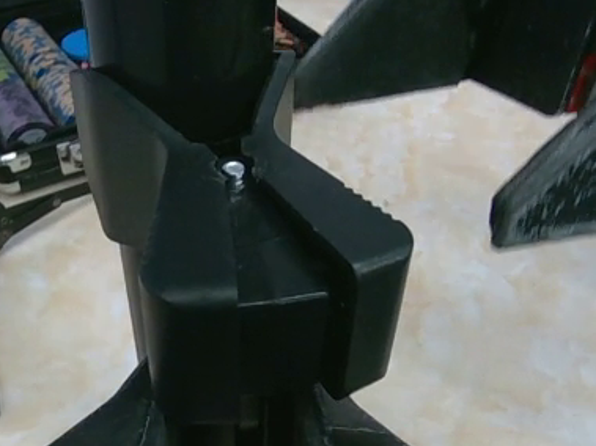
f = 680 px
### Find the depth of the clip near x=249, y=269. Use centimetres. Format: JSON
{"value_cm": 9.4}

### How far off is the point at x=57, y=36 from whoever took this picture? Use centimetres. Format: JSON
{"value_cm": 60.7}

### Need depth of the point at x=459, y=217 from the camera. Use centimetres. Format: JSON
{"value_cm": 47.8}

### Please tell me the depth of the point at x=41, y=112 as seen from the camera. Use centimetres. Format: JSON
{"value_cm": 48.0}

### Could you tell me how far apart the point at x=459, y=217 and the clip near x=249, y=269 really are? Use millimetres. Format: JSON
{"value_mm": 402}

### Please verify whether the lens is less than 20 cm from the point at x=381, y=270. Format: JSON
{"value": true}

